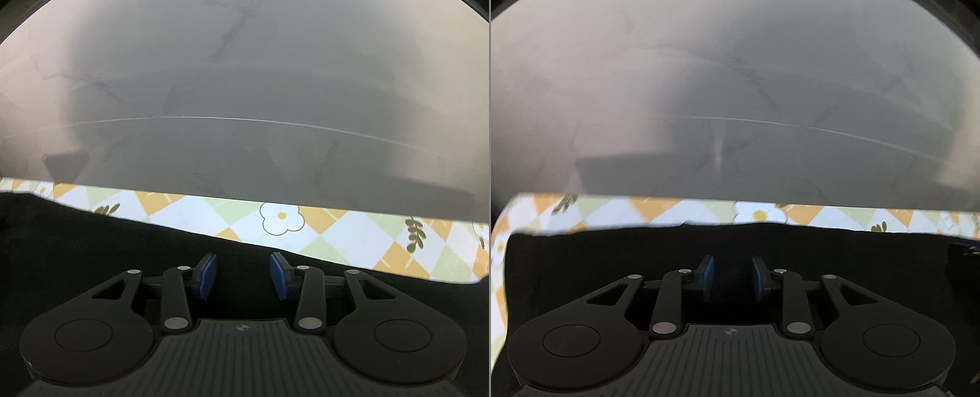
Compute the depth of the checked cloth located at (690, 210) in camera coordinates. Measure in cm. Roughly is fine. Tell me briefly. Answer: 22 centimetres from the camera.
Compute the depth of pixel (705, 140) in camera coordinates. Measure in cm. Roughly is fine. Tell me briefly. Answer: 40 centimetres from the camera.
Compute the depth of pixel (786, 214) in camera coordinates. Measure in cm. Roughly is fine. Tell me briefly. Answer: 23 centimetres from the camera.
Compute the depth of pixel (761, 210) in camera coordinates. Measure in cm. Roughly is fine. Tell me briefly. Answer: 23 centimetres from the camera.
Compute the depth of pixel (640, 89) in camera coordinates. Measure in cm. Roughly is fine. Tell me briefly. Answer: 32 centimetres from the camera.
